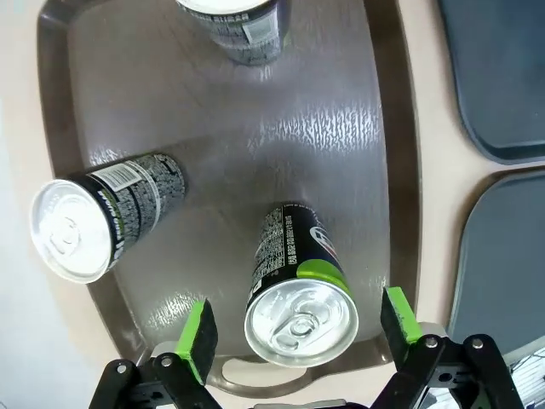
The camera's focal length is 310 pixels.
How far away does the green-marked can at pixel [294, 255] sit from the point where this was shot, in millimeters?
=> 147 mm from the camera.
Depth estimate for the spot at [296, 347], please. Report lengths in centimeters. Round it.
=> Roughly 13 cm.
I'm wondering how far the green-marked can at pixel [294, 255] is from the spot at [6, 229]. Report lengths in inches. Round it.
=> It comes to 13 in.
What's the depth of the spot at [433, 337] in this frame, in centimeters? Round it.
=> Roughly 9 cm.
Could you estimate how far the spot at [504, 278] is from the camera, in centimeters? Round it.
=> About 26 cm from the camera.
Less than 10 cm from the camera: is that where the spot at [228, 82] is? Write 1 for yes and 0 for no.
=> 0
